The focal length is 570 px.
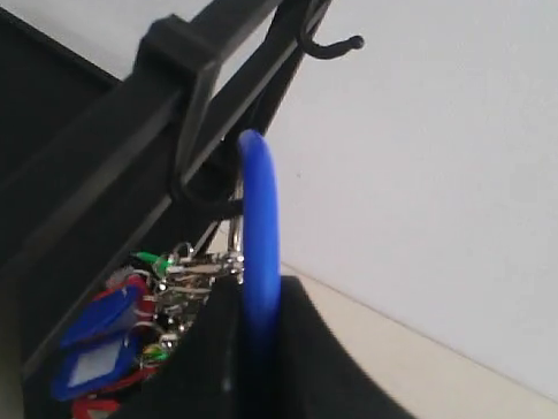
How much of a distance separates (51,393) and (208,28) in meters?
0.205

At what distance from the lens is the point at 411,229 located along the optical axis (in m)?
0.461

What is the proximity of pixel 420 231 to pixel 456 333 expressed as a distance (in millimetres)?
138

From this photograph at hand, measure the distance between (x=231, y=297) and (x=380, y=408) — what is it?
38 mm

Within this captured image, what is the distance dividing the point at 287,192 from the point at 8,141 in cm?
22.5

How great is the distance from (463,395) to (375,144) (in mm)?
273

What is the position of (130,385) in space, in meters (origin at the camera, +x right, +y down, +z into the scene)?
(-0.066, 0.078, 0.260)

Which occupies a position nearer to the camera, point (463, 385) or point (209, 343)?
point (209, 343)

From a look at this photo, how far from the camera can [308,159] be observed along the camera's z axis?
443 mm

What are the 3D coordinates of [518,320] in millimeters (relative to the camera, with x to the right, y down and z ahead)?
(202, 93, 499)

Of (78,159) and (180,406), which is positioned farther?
(78,159)

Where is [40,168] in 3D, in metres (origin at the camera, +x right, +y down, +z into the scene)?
(-0.041, -0.007, 0.095)

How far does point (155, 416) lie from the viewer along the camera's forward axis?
7.0cm

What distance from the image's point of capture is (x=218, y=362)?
8.4cm

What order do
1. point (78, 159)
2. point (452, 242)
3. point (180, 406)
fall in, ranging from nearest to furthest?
point (180, 406) < point (78, 159) < point (452, 242)

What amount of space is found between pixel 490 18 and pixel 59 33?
313 mm

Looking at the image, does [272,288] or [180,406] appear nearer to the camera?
[180,406]

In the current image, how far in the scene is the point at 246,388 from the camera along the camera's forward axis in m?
0.098

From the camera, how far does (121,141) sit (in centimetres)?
10.6

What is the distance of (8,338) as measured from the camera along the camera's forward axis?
0.106m

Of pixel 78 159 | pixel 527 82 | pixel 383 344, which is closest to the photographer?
pixel 78 159

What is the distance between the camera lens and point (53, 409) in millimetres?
263

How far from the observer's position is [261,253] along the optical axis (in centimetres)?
10.5
